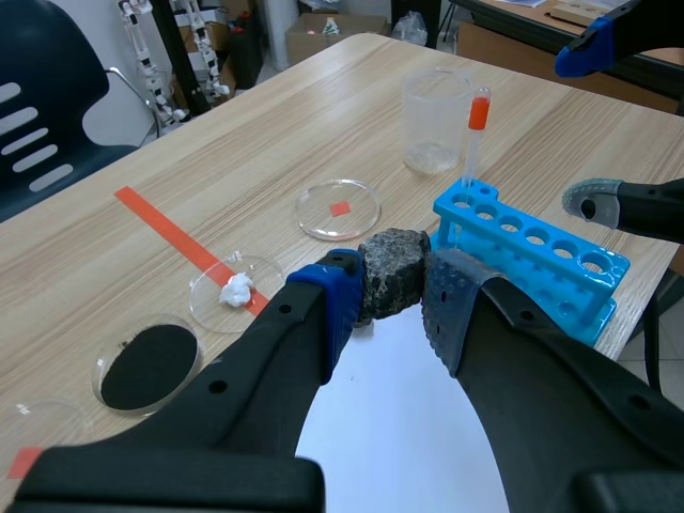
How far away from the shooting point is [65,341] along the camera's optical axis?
0.377 metres

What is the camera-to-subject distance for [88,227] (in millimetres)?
477

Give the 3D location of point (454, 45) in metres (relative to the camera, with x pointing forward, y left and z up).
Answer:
(2.296, -0.598, 1.207)

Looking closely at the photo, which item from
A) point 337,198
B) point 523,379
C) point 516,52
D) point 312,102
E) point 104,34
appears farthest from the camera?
point 104,34

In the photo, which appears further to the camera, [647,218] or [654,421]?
[647,218]

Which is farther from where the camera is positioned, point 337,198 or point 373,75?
point 373,75

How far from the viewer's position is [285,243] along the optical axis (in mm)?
438

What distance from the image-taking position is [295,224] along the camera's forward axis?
45.4 centimetres

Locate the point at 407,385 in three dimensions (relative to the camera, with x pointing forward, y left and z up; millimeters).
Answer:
(327, -48, -94)

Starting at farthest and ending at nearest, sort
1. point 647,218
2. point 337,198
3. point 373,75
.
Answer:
point 373,75
point 337,198
point 647,218

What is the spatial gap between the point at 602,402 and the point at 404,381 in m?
0.267

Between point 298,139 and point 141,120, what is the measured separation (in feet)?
5.245

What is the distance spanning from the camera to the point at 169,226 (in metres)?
0.468

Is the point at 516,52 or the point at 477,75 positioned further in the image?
the point at 516,52

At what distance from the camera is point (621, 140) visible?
51.1 cm

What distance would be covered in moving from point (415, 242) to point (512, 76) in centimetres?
59.9

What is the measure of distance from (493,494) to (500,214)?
0.206m

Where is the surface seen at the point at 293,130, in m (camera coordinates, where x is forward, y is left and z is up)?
(0.575, 0.072, 0.183)

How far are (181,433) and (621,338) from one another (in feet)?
1.224

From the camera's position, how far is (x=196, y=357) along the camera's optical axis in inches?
13.86

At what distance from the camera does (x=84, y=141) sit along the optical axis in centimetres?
106.9

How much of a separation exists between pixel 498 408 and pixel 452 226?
0.290 meters

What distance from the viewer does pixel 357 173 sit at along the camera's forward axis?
504 mm
